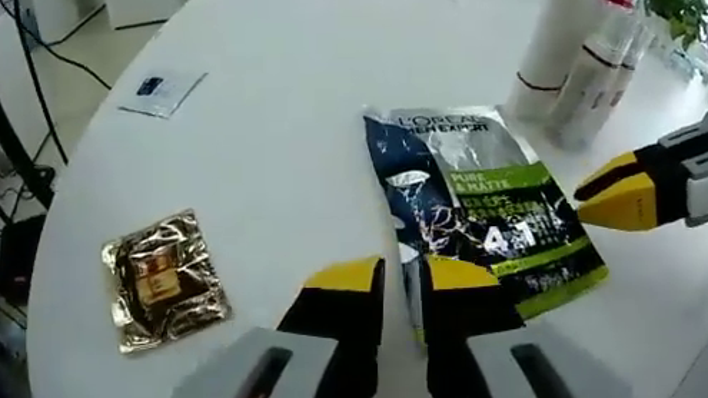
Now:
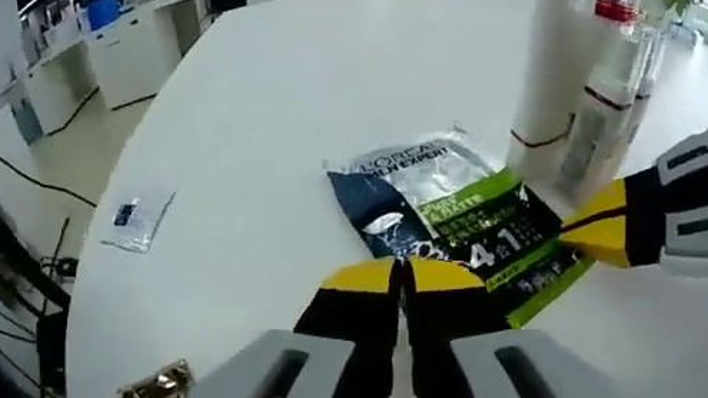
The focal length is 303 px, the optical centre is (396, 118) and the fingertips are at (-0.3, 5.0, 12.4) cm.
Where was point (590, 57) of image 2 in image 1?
[590, 27]
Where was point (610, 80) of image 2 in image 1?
[603, 43]
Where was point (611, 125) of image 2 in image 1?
[599, 78]
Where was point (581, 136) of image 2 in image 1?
[572, 88]
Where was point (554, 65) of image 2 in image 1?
[559, 27]
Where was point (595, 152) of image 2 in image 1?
[583, 99]
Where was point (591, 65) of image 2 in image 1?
[590, 32]
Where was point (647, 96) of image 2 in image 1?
[631, 68]
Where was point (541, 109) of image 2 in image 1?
[544, 59]
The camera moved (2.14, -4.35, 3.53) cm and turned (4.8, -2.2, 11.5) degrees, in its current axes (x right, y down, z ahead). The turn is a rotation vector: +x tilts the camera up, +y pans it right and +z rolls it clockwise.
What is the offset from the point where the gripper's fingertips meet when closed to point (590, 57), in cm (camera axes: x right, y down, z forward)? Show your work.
In image 1: (590, 27)
Lens distortion: too large to triangulate
Depth ~ 14.2 cm
Right of the camera ~ 10.8 cm
Down from the camera ~ -3.4 cm
From the fingertips = (right, down, depth) - fingertips = (10.8, -3.4, 14.2) - (-0.3, 5.0, 12.4) = (11.1, -8.4, 1.8) cm
If I closed now, would that point be between the fingertips? no
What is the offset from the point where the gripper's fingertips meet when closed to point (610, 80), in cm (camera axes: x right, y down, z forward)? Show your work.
In image 1: (603, 43)
Lens distortion: too large to triangulate
Depth ~ 13.1 cm
Right of the camera ~ 11.3 cm
Down from the camera ~ -2.0 cm
From the fingertips = (right, down, depth) - fingertips = (11.3, -2.0, 13.1) - (-0.3, 5.0, 12.4) = (11.6, -7.0, 0.7) cm
If I closed now, would that point be between the fingertips? no
